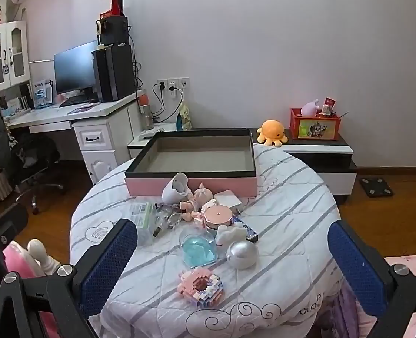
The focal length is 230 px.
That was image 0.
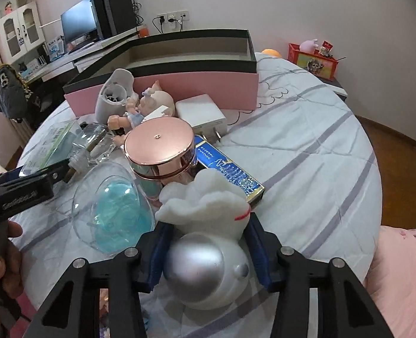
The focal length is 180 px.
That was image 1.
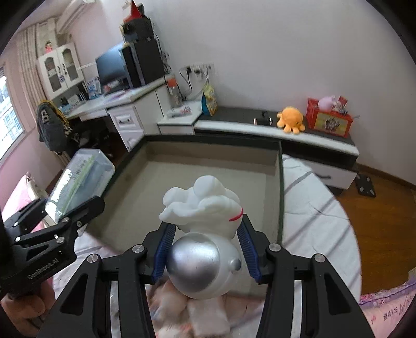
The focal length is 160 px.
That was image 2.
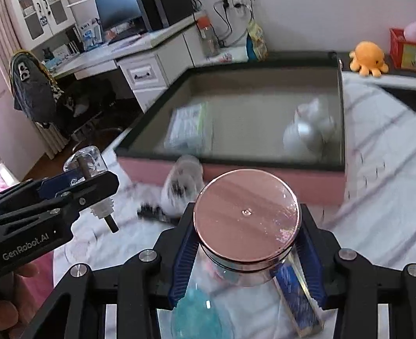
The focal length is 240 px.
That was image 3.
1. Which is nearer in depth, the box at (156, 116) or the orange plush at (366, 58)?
the box
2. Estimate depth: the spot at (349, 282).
5.9 centimetres
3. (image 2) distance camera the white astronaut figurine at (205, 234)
9.2 centimetres
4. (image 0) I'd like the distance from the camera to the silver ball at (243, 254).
29.9 centimetres
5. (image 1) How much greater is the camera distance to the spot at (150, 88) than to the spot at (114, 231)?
4.7 centimetres
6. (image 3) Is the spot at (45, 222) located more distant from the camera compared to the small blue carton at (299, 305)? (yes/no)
no
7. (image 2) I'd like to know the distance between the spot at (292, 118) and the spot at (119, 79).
151.7 centimetres
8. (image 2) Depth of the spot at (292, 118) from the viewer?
82.3 centimetres
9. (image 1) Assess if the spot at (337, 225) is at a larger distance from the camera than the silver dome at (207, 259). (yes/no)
yes
